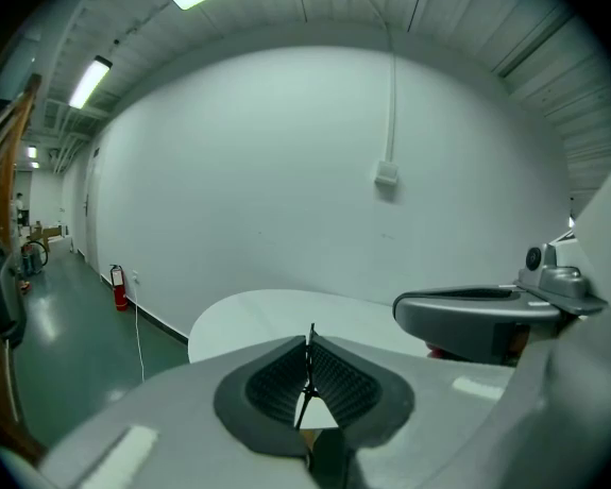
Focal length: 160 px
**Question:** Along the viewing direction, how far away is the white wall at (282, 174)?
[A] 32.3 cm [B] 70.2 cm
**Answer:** [B] 70.2 cm

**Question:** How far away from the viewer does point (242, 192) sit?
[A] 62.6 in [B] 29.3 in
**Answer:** [B] 29.3 in

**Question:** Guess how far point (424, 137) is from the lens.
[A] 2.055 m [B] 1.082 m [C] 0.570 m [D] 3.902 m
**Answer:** [C] 0.570 m

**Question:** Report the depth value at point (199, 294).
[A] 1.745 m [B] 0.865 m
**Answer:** [B] 0.865 m

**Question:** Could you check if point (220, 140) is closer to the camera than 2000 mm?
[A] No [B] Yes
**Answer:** [B] Yes

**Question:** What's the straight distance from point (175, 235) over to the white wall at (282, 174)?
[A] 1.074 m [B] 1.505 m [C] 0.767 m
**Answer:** [C] 0.767 m

